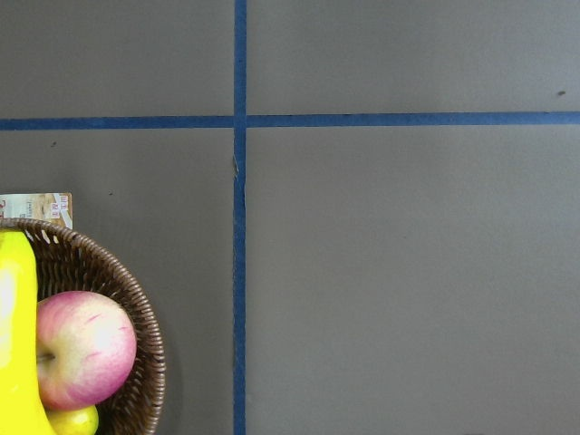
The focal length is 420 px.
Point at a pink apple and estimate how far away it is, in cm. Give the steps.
Position in the image: (81, 349)
Opposite edges: (87, 292), (87, 405)
Apparent span = 405 − 292 = 113 px
Actual span ≈ 7.5 cm
Distance = focal length × actual span ÷ apparent span = 420 × 7.5 ÷ 113 = 27.9 cm
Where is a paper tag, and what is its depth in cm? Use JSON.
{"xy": [37, 207], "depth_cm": 35.0}
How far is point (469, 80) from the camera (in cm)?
33.9
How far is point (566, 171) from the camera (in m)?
0.34
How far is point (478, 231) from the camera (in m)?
0.34
